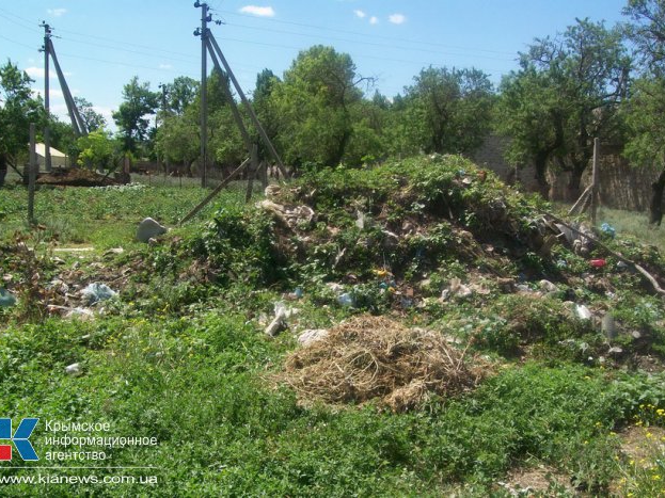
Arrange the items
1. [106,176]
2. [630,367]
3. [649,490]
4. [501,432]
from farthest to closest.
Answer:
[106,176] > [630,367] > [501,432] > [649,490]

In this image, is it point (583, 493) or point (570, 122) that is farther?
point (570, 122)

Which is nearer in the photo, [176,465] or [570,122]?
[176,465]

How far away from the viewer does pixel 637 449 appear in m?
4.16

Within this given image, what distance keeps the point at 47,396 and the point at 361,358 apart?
2102 millimetres

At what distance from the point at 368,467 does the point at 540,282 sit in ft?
15.3

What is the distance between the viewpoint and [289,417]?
439 cm

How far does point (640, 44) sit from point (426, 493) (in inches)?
735

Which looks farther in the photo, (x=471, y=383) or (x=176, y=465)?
(x=471, y=383)

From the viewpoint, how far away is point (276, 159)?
1696cm

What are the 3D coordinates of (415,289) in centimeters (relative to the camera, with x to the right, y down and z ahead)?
(91, 44, 766)

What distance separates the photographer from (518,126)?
75.7 ft

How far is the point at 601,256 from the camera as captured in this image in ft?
29.1

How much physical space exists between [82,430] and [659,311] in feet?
19.8

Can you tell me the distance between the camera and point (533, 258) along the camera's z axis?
27.6 feet

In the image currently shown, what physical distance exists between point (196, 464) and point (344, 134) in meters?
26.7

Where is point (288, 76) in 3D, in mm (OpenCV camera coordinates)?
(-2388, -9448, 38226)

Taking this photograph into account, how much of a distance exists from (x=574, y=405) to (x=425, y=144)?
22.8 metres

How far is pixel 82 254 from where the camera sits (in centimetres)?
946

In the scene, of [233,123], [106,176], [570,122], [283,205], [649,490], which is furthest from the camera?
[233,123]

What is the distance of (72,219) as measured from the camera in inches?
511

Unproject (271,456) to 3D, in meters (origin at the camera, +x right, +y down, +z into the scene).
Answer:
(-0.34, 1.16, 3.89)

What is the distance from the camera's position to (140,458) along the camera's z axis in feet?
12.7
